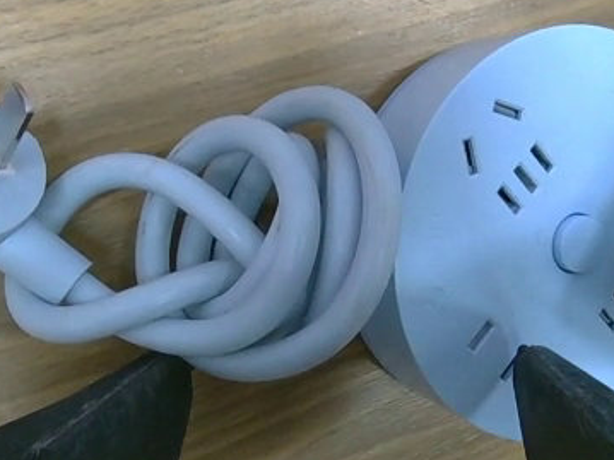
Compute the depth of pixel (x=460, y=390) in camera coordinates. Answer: 15 cm from the camera.
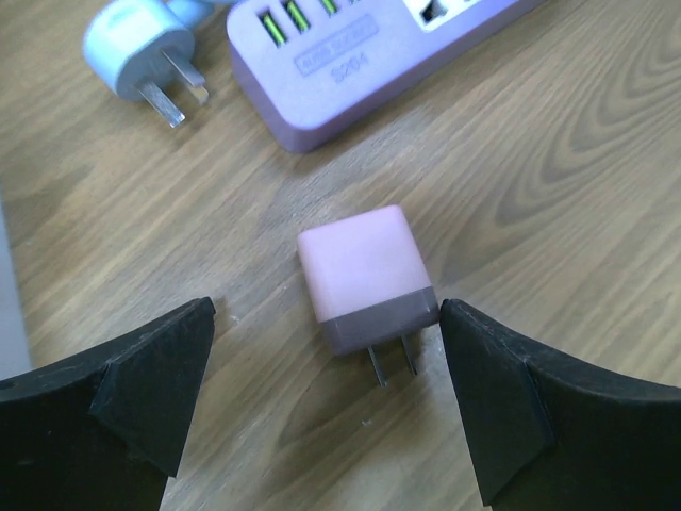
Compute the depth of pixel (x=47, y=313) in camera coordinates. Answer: 15 cm from the camera.
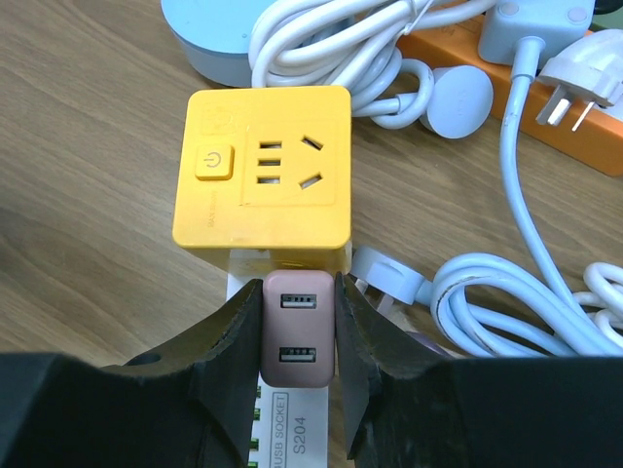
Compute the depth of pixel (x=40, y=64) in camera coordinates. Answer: 25 cm from the camera.
